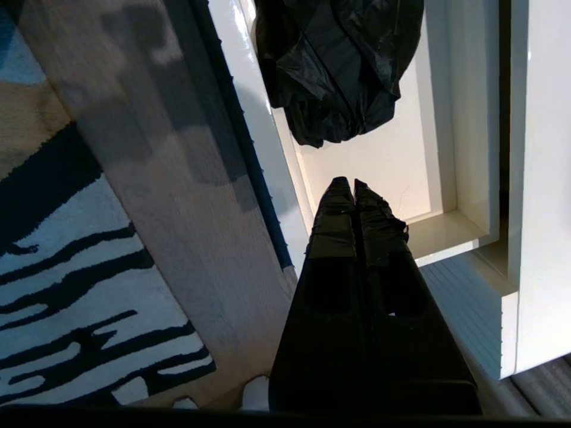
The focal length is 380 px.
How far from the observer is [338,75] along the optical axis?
0.275 metres

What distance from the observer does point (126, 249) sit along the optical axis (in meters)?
0.727

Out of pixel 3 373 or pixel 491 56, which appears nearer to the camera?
pixel 491 56

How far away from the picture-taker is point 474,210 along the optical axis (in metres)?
0.410

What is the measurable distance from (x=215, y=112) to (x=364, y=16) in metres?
0.428

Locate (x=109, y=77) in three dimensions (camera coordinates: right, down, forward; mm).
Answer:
(-268, -208, 605)

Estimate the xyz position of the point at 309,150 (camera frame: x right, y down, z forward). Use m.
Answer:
(0.025, -0.066, 0.397)

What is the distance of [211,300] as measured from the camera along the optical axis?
0.810 m

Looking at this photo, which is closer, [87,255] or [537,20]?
[537,20]

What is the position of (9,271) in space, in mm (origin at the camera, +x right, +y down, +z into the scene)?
(-484, 101, 708)

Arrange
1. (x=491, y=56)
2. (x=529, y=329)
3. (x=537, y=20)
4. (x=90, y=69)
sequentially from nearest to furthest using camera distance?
(x=537, y=20) < (x=491, y=56) < (x=529, y=329) < (x=90, y=69)

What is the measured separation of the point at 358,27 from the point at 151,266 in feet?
2.038

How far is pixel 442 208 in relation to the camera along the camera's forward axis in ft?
1.482

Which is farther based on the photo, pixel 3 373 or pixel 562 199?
pixel 3 373

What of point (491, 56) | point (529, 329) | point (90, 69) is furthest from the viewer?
point (90, 69)

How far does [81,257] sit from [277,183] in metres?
0.580

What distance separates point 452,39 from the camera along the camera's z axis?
354 mm

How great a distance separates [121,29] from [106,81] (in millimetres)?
81

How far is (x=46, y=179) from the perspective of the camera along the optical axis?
0.653m

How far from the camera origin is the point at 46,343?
780 mm

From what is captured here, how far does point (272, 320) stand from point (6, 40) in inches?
26.55

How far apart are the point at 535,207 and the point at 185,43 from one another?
1.739 ft

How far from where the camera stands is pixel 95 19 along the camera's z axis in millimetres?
569
